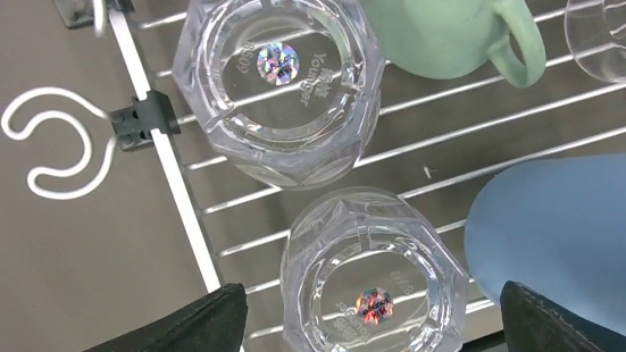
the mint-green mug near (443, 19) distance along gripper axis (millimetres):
108
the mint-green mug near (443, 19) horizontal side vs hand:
right
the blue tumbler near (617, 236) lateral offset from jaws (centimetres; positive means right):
7.0
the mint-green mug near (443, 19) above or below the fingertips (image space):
above
